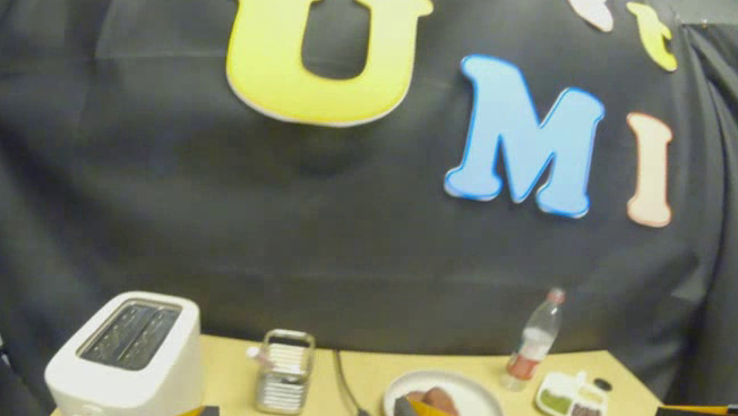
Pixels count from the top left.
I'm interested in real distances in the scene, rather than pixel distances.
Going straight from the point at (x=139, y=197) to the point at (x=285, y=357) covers 36 cm.
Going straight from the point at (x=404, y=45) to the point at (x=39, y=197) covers 67 cm.
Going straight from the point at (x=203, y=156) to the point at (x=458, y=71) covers 43 cm.
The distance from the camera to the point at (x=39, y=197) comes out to 43 cm.
